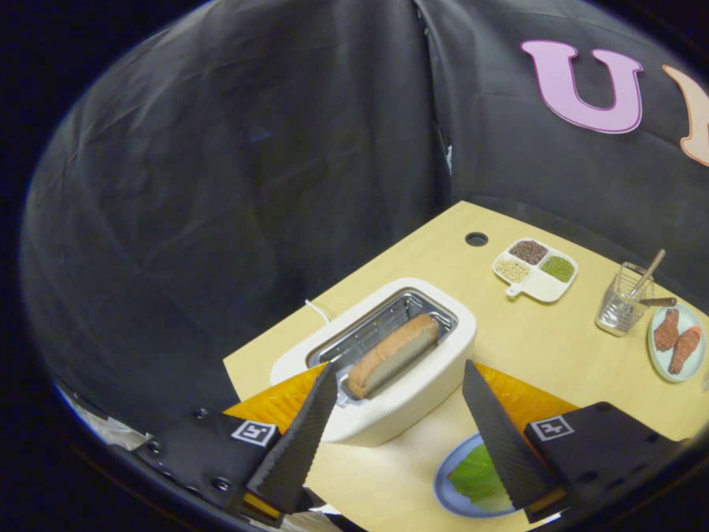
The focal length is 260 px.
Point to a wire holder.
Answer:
(622, 300)

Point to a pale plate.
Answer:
(678,341)

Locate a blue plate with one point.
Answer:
(448, 486)

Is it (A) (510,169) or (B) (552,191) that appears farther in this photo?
(A) (510,169)

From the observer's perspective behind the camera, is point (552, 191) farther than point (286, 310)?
No

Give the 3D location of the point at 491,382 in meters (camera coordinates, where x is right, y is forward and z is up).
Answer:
(0.064, 0.101, -0.067)

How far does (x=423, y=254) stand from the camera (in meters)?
0.549

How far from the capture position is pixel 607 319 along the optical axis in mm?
254

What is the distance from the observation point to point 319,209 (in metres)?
0.642

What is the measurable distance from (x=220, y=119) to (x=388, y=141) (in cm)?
44.0

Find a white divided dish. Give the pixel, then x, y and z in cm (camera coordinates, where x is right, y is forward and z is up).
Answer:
(537, 269), at (34.2, 39.7, -0.7)

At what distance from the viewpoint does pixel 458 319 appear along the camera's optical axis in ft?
0.725

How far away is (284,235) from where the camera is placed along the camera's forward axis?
24.60 inches

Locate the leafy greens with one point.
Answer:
(478, 475)

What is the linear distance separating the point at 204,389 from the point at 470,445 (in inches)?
32.49

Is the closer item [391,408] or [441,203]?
[391,408]

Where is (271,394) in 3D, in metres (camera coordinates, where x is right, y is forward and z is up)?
(-0.043, 0.105, -0.069)

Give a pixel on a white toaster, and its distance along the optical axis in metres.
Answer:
(404, 384), 0.187 metres

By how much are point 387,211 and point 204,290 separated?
1.849 feet

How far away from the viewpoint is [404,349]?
0.176 meters

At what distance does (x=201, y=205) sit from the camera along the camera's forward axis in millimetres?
476

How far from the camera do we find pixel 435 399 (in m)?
0.245

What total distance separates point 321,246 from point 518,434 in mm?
664
